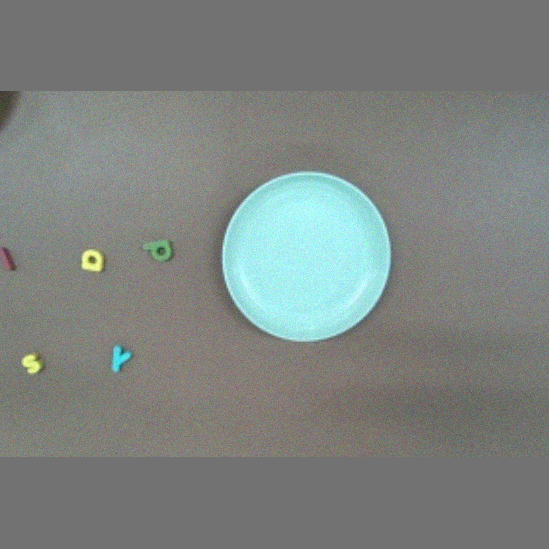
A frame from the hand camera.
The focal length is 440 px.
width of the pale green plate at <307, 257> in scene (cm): 20.0
